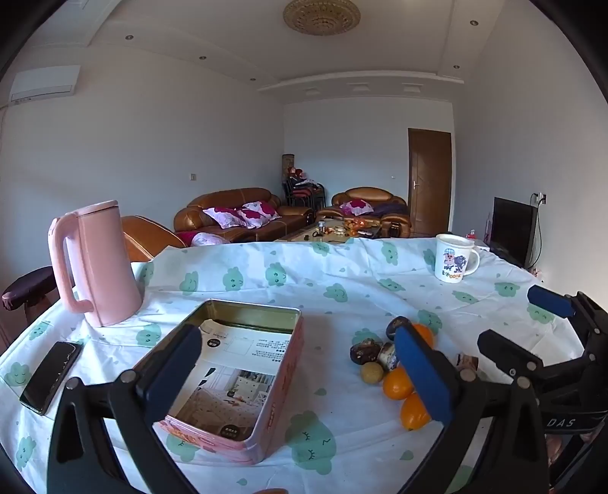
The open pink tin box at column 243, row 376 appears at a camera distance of 24.4 cm.
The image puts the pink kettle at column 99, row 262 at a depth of 29.1 cm.
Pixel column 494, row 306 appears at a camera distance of 33.8 cm.
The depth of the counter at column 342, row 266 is 51.7 cm.
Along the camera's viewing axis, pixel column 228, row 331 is 32.5 cm out.
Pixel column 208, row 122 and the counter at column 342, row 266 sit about 325.5 cm from each other.
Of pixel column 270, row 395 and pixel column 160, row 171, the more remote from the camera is pixel column 160, row 171.
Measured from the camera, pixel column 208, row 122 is 271.7 cm away.
